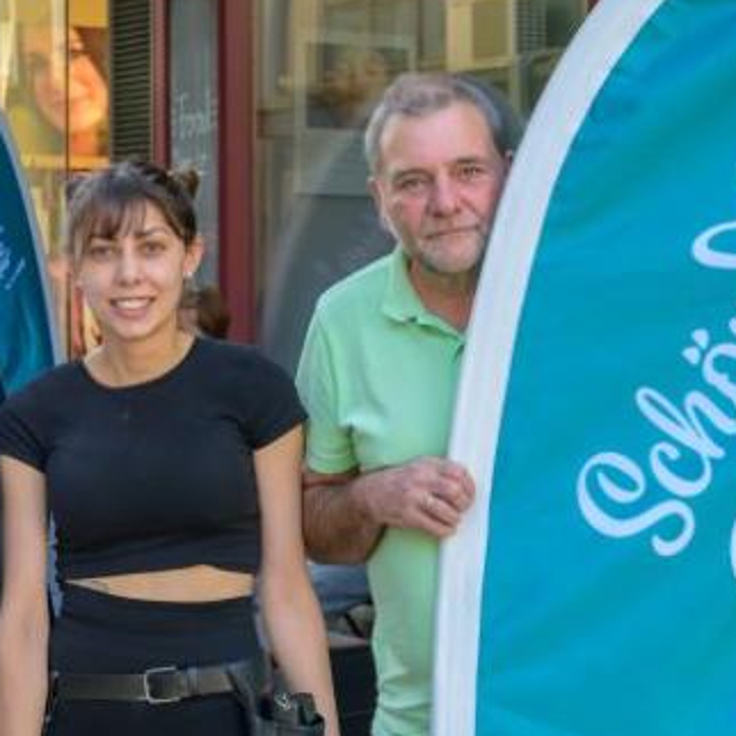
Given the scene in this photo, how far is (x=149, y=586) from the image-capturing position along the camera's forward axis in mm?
2775

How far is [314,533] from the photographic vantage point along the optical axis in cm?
286

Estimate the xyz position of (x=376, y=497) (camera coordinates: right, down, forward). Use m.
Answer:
(0.01, 0.17, 2.64)

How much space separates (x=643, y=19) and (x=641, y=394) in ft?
1.57

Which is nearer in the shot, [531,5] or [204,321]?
[204,321]

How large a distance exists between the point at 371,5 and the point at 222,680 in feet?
19.2

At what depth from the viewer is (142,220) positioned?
110 inches

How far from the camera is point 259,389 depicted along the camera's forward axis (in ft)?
9.28

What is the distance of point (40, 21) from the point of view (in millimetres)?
10313

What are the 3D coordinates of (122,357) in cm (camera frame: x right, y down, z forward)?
(-35, -1, 283)

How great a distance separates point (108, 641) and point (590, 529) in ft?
2.31

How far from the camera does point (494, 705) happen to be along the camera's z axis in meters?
2.53

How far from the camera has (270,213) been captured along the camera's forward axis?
8846 mm

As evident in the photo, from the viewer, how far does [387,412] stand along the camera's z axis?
2712 mm

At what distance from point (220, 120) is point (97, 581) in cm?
638

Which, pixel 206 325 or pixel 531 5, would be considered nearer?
pixel 206 325

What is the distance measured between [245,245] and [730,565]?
6.43 meters

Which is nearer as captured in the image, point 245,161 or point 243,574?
point 243,574

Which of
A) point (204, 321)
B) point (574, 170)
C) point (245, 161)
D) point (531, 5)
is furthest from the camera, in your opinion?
point (245, 161)

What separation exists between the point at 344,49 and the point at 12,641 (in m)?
5.98

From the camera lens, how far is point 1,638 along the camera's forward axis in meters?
2.82

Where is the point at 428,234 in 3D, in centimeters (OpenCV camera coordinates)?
(8, -18, 265)

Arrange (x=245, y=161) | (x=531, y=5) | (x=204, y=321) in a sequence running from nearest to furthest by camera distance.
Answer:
(x=204, y=321)
(x=531, y=5)
(x=245, y=161)
